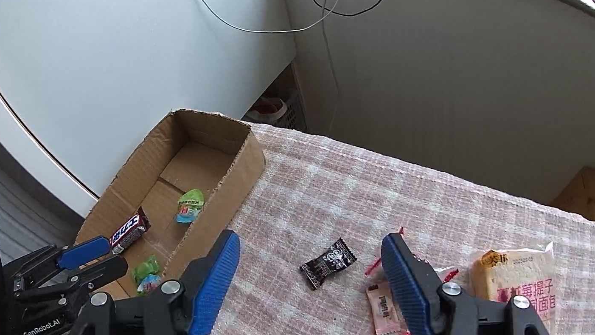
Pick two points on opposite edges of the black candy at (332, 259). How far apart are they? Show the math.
Real size ≈ 5.1 cm
Edge pixels: (306, 279), (349, 248)
Apparent size = √((349 - 306)² + (279 - 248)²) = 53 px
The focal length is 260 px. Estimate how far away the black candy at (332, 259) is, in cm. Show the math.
Distance from the camera = focal length × real size / apparent size = 260 × 5.1 / 53 = 25.0 cm
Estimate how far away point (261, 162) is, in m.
0.312
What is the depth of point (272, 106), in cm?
76.1
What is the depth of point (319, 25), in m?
0.589
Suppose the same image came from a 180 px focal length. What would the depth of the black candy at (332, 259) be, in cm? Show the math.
Distance from the camera = focal length × real size / apparent size = 180 × 5.1 / 53 = 17.3 cm
